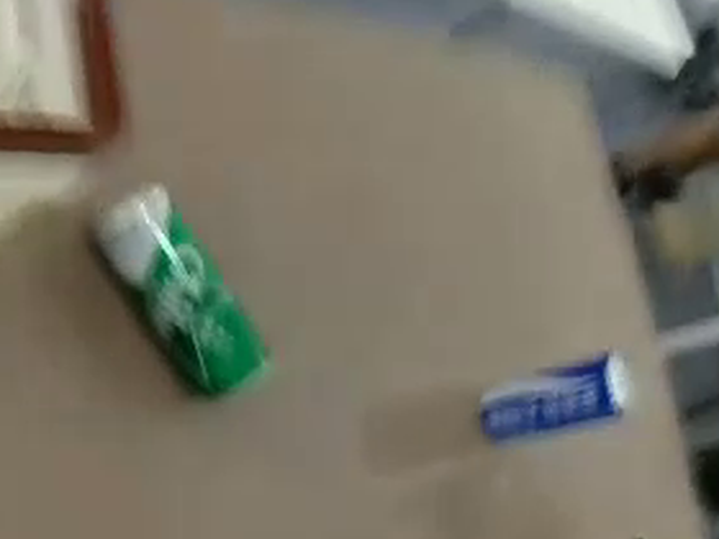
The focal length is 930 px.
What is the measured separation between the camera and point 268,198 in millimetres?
677

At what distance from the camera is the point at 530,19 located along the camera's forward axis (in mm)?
1270

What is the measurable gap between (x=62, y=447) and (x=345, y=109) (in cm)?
39.1

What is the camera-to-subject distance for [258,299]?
2.100 feet

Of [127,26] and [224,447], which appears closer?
[224,447]

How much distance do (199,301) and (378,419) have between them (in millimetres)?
199

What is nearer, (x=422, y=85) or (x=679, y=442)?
(x=422, y=85)

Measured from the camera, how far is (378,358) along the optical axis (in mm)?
703

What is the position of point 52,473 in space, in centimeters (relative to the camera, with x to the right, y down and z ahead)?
(-17.2, 11.3, 49.2)

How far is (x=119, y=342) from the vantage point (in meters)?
0.55

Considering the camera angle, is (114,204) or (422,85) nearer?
(114,204)

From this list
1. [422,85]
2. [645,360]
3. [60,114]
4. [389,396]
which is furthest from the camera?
[645,360]

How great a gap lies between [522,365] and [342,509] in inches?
10.51

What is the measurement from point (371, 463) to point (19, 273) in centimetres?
28.9

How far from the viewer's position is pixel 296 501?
0.60 metres

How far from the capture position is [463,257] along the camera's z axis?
820 millimetres

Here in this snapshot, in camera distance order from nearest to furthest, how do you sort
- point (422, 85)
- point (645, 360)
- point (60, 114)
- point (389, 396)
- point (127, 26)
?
point (60, 114)
point (127, 26)
point (389, 396)
point (422, 85)
point (645, 360)

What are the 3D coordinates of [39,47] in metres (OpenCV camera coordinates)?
(-0.136, -0.097, 0.377)

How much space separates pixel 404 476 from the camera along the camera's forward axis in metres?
0.68

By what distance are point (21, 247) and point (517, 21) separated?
0.94 metres

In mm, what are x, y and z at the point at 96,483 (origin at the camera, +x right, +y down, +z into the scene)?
(-151, 122, 508)

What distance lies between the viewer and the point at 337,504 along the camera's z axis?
2.068 ft

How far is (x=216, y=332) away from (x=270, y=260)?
0.400ft
